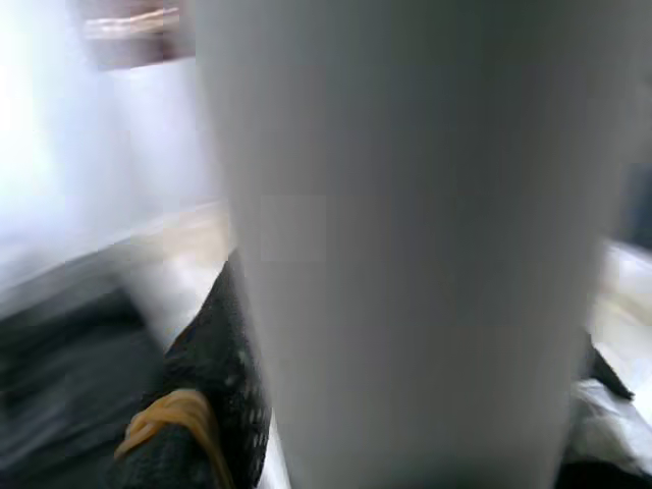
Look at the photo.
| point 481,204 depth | 4.8 cm |
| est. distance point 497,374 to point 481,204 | 2.8 cm |
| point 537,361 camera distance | 6.1 cm |
